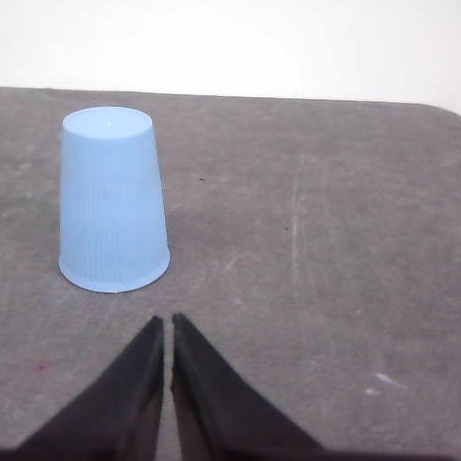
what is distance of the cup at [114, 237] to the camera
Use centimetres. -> about 28.9 cm
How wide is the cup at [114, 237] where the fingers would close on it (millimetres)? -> about 69 mm
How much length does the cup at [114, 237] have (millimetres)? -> about 125 mm
